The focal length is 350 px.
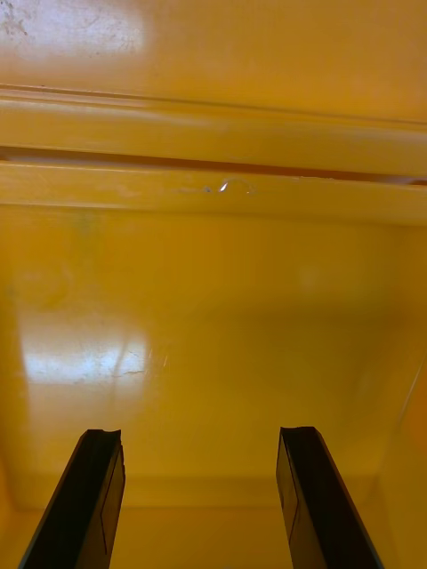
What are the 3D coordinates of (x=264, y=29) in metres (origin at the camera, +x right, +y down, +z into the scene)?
(0.027, -0.112, 0.157)

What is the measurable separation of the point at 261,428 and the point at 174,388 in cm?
7.6

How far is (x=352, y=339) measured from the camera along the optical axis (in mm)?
230

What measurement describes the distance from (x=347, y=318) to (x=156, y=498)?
0.707ft

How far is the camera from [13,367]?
0.230 m

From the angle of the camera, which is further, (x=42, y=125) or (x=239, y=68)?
(x=239, y=68)

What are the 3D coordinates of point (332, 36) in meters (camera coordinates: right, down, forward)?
(0.059, -0.110, 0.159)

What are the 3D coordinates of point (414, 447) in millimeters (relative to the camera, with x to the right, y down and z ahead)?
(155, 127, 256)

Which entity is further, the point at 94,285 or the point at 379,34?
the point at 94,285

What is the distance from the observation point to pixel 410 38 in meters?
0.161

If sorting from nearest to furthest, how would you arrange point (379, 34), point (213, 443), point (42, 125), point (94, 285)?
point (42, 125), point (379, 34), point (94, 285), point (213, 443)

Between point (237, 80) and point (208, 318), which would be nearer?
point (237, 80)

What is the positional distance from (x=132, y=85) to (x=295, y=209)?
0.102 m

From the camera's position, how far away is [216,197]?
0.123m

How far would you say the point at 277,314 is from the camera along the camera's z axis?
0.720 ft

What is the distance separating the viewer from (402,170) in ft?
0.399

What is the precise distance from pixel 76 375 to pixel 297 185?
0.190m

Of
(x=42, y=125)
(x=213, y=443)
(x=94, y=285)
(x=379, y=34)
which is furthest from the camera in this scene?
(x=213, y=443)

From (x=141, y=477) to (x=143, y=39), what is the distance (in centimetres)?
29.6

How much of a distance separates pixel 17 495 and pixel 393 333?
1.034 ft

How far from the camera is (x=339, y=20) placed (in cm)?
15.7

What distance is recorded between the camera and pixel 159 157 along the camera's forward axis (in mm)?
117

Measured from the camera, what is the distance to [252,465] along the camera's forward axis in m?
0.276
